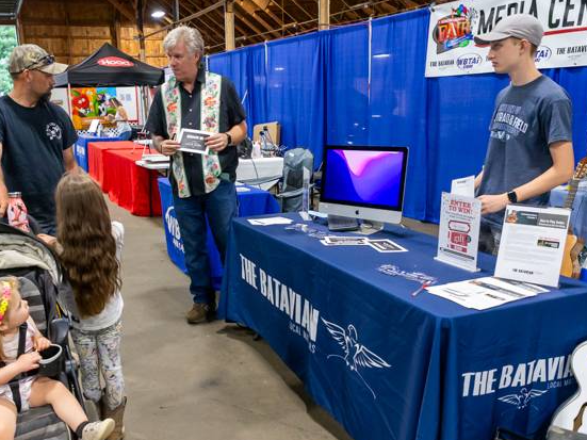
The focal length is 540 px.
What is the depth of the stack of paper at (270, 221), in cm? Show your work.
Edges: (248, 222), (292, 220)
Actual size ≈ 25.3 cm
Apparent size = √((292 - 248)² + (222 - 220)²) = 44 px
Distance from the camera = focal length × actual size / apparent size = 540 × 25.3 / 44 = 310.5 cm
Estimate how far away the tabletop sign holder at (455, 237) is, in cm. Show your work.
Edges: (463, 195), (456, 267)
Actual size ≈ 27.8 cm
Apparent size = √((463 - 456)² + (267 - 195)²) = 72 px
Distance from the camera = focal length × actual size / apparent size = 540 × 27.8 / 72 = 208.5 cm
